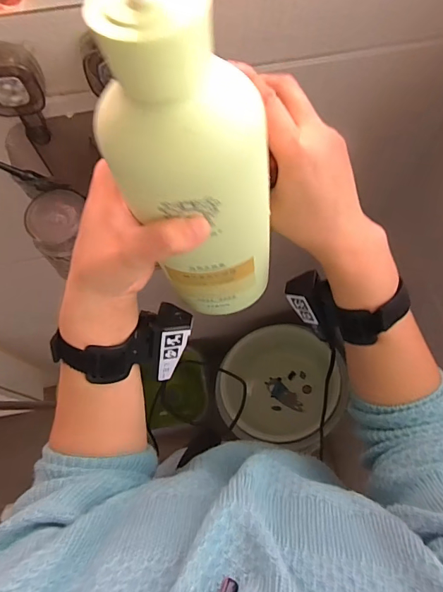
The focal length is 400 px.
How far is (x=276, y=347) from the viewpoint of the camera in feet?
3.879

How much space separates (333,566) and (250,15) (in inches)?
17.71

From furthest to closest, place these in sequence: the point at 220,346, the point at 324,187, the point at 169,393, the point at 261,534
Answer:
the point at 169,393, the point at 220,346, the point at 324,187, the point at 261,534

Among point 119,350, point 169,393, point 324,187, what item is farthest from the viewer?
point 169,393

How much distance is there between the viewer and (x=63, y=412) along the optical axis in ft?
1.113

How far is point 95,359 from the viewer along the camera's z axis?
30.2 centimetres

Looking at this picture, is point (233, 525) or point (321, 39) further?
point (321, 39)

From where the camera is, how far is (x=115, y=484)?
1.066 ft

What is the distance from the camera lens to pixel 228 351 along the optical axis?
3.910ft

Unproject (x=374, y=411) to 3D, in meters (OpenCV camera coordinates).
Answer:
(0.138, 0.104, 0.360)

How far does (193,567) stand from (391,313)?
22.4 cm

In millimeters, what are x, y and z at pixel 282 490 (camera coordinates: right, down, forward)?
(47, 150, 308)

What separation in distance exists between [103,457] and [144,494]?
54mm

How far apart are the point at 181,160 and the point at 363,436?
308mm

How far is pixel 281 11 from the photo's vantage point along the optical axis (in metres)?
0.372

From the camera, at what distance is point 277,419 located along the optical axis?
1.137 m

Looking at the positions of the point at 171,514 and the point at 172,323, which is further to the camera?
the point at 172,323

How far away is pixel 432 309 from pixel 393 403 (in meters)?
0.362

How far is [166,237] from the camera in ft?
0.701

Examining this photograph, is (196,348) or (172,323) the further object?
(196,348)

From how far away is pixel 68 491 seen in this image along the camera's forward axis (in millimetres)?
298

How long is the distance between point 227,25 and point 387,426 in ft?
1.320

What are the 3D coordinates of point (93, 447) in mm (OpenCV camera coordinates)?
(-109, 129, 341)
